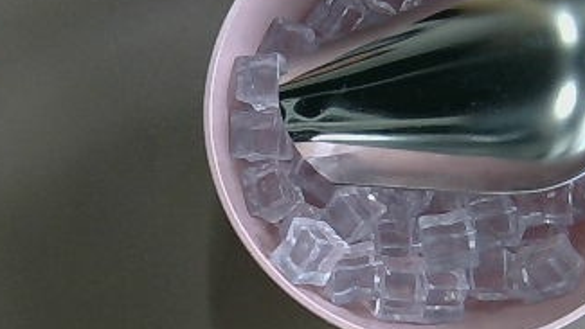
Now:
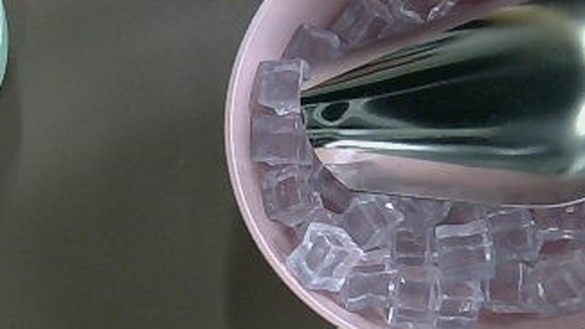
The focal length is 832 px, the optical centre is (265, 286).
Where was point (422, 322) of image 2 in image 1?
[408, 313]
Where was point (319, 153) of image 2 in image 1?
[300, 147]
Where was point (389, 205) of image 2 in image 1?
[371, 197]
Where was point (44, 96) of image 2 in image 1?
[15, 100]
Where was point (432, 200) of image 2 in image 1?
[414, 190]
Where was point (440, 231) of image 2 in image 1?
[423, 220]
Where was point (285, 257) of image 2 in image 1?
[269, 254]
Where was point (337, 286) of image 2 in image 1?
[323, 281]
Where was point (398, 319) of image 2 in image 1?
[385, 310]
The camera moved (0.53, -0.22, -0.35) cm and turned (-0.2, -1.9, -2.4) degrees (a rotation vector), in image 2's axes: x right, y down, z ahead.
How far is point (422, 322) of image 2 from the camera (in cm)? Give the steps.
Same point in image 1: (408, 313)
Lens distortion: small
With the camera's turn undone = (408, 313) rotated by (0.2, 1.9, 2.4) degrees = (435, 317)
Disparity in x = 435 − 422 = 13 px
Pixels from centre = 435 − 265 = 170 px
Depth = (focal length × move right − pixels from centre × move ahead) / disparity = (832 × 0.53 − 170 × (-0.35)) / 13 = (440.96 − (-59.5)) / 13 = 500.46 / 13 = 38.5 cm
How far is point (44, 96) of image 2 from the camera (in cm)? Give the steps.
Same point in image 1: (15, 100)
Lens distortion: small
With the camera's turn undone = (15, 100) rotated by (0.2, 1.9, 2.4) degrees = (53, 89)
Disparity in x = 53 − 44 = 9 px, too small to triangulate
Depth ≈ 44.8 cm
